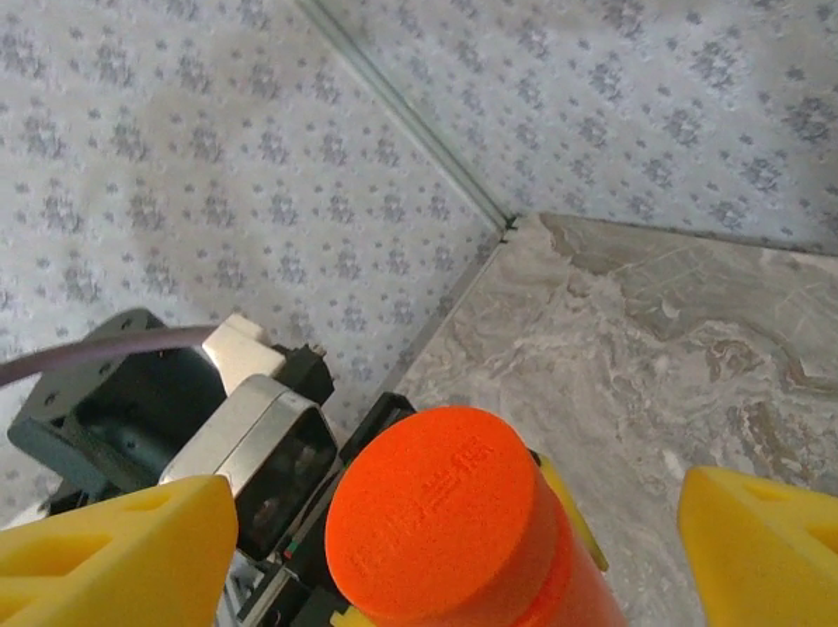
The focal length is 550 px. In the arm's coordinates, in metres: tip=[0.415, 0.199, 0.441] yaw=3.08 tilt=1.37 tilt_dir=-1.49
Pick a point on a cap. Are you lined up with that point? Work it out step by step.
Cap: at (437, 508)
Spot straight below the gripper: (527, 547)
Offset right in the picture ≈ -0.016 m
Offset up in the picture ≈ 0.010 m
Picture right, in the arm's axes = (cos(yaw), sin(yaw)) = (cos(3.08), sin(3.08)) = (-0.998, 0.062)
Picture up, in the arm's axes = (-sin(yaw), cos(yaw)) = (-0.062, -0.998)
Move = offset right · picture right + offset up · picture up = -0.016 · (-0.998, 0.062) + 0.010 · (-0.062, -0.998) = (0.015, -0.011) m
Target = tip + move = (0.415, 0.199) + (0.015, -0.011) = (0.430, 0.188) m
Length of the move = √(0.015² + (-0.011)²) = 0.019 m
Lined up (within 0.02 m)? 0.019 < 0.02, so yes
